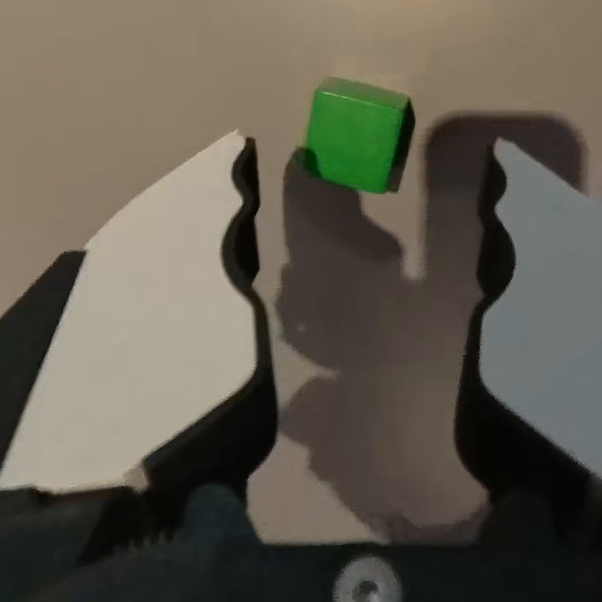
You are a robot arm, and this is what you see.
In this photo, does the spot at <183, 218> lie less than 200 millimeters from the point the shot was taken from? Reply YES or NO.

YES

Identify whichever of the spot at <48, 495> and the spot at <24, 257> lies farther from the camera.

the spot at <24, 257>

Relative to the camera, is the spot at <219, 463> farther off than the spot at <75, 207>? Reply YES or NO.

NO

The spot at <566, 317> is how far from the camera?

roughly 80 millimeters

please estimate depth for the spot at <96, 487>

roughly 69 millimeters

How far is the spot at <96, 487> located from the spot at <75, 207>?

roughly 166 millimeters

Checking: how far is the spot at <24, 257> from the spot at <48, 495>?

roughly 181 millimeters

